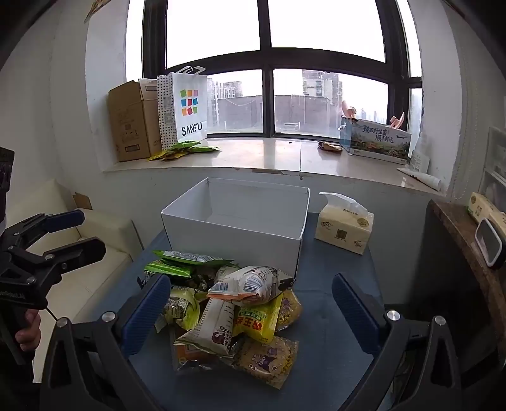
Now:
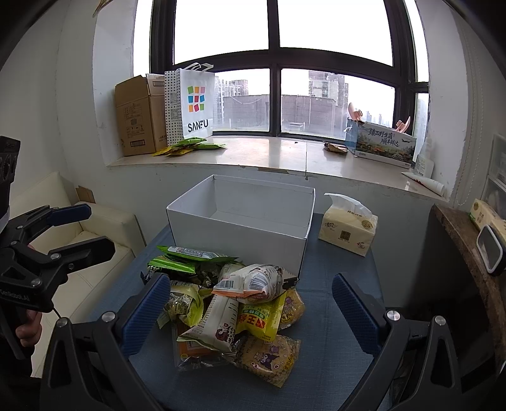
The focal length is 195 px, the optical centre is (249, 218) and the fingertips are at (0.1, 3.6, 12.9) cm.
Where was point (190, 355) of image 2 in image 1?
[188, 359]
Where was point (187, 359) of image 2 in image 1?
[185, 363]
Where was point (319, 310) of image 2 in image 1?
[317, 311]
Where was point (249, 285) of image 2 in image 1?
[243, 288]
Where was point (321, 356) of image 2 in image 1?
[319, 356]
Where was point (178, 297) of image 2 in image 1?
[174, 301]
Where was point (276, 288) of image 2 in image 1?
[271, 290]
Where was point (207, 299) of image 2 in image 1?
[203, 302]
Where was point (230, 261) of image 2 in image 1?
[226, 264]
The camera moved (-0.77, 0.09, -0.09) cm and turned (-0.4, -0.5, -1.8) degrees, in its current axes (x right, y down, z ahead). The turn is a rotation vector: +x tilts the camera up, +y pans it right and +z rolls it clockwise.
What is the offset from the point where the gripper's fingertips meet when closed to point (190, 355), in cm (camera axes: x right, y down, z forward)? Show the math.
Match in image 1: (188, 359)
Lens distortion: too large to triangulate
Depth ~ 23.2 cm
Right of the camera ~ -8.9 cm
Down from the camera ~ 20.8 cm
From the fingertips = (right, down, depth) - fingertips = (-8.9, 20.8, 23.2) - (0.1, 3.6, 12.9) = (-9.0, 17.2, 10.3) cm
Between the fingers? no
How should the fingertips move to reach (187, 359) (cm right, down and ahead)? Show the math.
Match in image 1: (185, 363)
Lens distortion: too large to triangulate
Depth ~ 22.7 cm
Right of the camera ~ -9.4 cm
Down from the camera ~ 21.3 cm
From the fingertips = (right, down, depth) - fingertips = (-9.4, 21.3, 22.7) - (0.1, 3.6, 12.9) = (-9.5, 17.7, 9.8) cm
Between the fingers? no
